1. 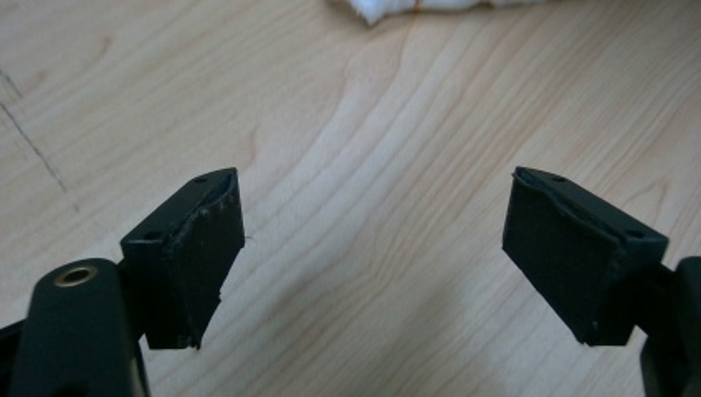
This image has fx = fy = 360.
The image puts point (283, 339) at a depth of 0.114 m.
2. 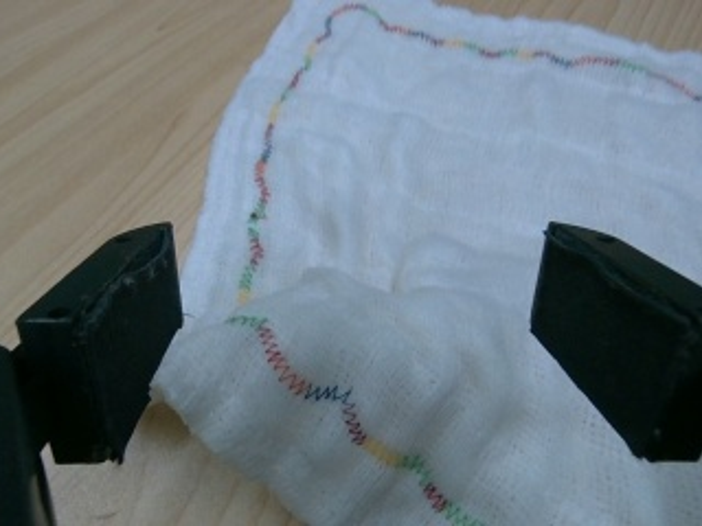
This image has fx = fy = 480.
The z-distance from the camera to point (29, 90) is 0.235 m.
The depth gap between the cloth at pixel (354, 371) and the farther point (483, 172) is 0.076 m.
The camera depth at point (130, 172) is 0.206 m.
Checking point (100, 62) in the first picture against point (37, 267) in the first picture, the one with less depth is point (37, 267) in the first picture.
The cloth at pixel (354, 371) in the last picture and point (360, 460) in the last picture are 0.025 m apart.
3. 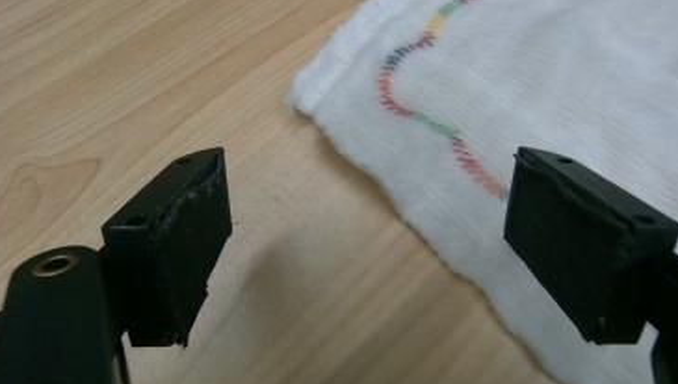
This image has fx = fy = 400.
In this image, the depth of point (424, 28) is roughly 0.150 m.
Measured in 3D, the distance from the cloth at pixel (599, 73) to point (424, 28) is 0.063 m.
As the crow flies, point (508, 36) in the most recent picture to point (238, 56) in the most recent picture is 0.100 m.
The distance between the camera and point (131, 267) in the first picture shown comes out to 0.069 m.
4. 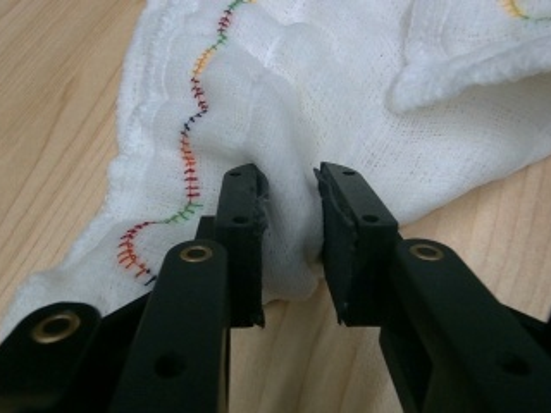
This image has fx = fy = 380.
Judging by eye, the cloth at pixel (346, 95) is 0.122 m from the camera.
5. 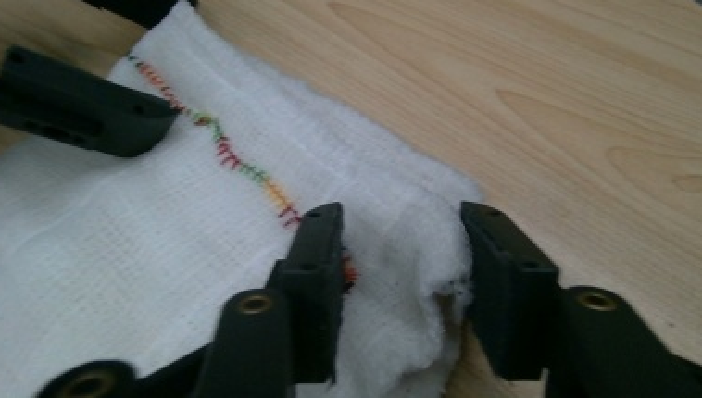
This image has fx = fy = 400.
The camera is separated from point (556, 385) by 0.061 m.
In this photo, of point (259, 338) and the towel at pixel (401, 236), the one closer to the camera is point (259, 338).
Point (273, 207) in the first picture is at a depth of 0.135 m.
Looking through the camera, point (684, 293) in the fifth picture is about 0.101 m away.
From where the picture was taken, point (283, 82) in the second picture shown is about 0.236 m away.
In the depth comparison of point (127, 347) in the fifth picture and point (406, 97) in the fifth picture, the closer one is point (127, 347) in the fifth picture.
